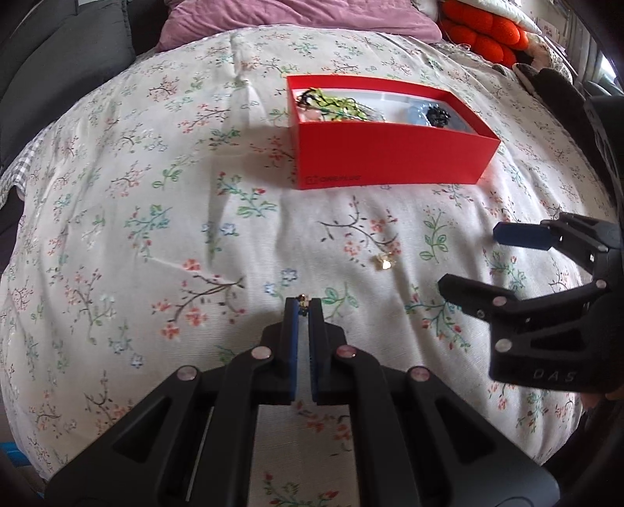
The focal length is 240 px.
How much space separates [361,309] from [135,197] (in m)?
0.195

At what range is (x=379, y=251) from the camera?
0.493 feet

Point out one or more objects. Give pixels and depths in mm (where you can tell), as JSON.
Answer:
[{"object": "tiny gold earring", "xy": [303, 299]}, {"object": "red cardboard box", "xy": [390, 162], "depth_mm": 158}, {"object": "floral bedspread", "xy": [156, 234], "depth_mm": 148}]

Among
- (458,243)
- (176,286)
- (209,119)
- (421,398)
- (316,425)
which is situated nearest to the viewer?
(421,398)

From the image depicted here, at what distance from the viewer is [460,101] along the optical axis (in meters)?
0.173

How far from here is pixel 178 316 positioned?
121 millimetres

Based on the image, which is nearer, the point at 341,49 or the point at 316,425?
the point at 316,425

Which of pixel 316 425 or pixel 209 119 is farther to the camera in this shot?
pixel 209 119

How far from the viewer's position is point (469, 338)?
0.383 feet

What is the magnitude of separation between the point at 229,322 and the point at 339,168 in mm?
122

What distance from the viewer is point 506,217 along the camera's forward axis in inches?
6.19

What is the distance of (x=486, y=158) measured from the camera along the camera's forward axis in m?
0.156

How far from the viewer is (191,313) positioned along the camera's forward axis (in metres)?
0.122

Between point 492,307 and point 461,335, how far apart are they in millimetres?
45

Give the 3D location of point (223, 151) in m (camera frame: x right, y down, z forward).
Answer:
(-0.067, -0.081, 0.188)

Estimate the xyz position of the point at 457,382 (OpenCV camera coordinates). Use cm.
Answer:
(9.2, 8.1, 10.2)

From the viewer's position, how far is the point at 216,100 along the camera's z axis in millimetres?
232

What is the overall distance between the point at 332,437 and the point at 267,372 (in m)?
0.064
